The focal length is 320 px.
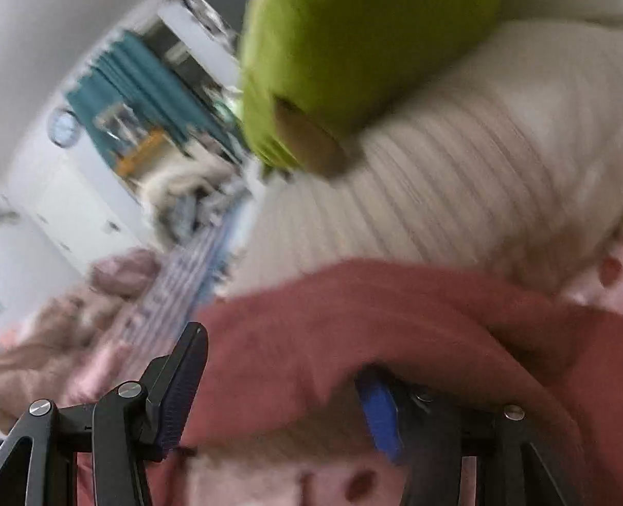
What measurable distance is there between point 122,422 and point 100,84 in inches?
138.79

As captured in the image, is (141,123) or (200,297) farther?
(141,123)

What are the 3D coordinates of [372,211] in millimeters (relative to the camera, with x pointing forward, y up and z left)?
(153, 20, -30)

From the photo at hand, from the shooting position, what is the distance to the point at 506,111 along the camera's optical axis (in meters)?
0.12

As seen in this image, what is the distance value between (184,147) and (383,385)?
119.35 inches

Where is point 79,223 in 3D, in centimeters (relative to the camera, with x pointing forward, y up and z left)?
(287.6, 33.0, 260.6)

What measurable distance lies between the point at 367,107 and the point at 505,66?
0.09 meters

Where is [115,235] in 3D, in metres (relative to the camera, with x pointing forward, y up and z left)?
(2.992, 0.194, 2.134)

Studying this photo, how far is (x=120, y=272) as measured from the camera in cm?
106.2

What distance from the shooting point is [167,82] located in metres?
2.46

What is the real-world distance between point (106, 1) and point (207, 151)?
1.87m

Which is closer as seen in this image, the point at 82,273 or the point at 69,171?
the point at 69,171

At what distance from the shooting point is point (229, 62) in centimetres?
258.0

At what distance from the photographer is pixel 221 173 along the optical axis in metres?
1.94

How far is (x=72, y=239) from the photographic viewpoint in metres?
2.92

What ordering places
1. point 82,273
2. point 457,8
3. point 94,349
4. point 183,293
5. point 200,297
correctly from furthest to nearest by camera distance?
point 82,273 > point 94,349 > point 183,293 > point 200,297 > point 457,8

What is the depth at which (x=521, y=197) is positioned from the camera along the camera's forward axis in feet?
0.40

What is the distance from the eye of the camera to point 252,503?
150mm

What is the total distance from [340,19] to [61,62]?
347.9cm

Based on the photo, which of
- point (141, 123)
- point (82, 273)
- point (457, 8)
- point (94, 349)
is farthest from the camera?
point (82, 273)

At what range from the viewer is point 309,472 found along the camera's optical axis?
152 millimetres

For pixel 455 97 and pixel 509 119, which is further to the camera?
pixel 455 97

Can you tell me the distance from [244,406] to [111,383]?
558 millimetres
